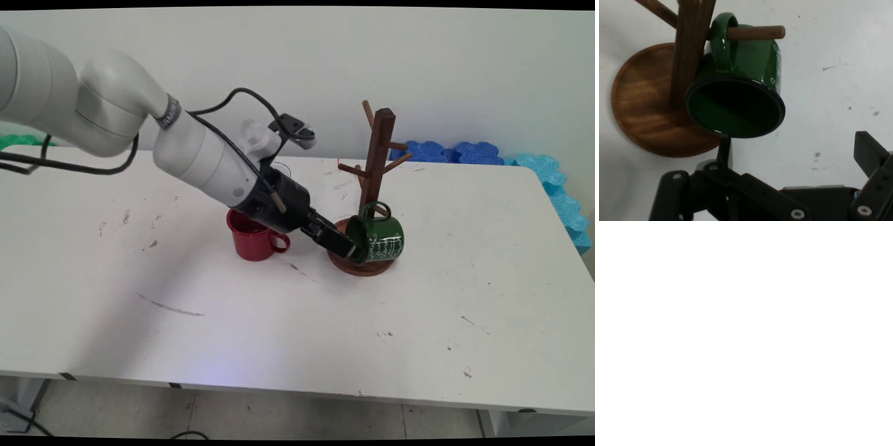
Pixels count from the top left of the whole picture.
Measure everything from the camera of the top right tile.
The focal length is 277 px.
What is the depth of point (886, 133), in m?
0.421
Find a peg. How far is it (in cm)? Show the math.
Pixel: (755, 32)
Edge pixels: (726, 33), (785, 32)
Apparent size = √((785 − 726)² + (33 − 32)²) = 59 px
Physical size ≈ 4.6 cm
Distance = focal length × physical size / apparent size = 277 × 4.6 / 59 = 21.6 cm
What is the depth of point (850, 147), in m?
0.389
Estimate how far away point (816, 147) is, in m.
0.371
